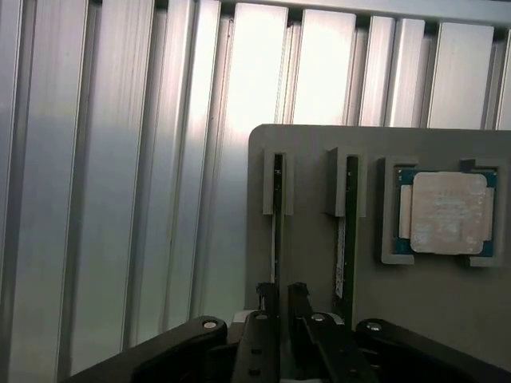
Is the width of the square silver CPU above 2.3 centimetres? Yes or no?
Yes.
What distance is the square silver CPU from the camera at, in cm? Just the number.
16.3
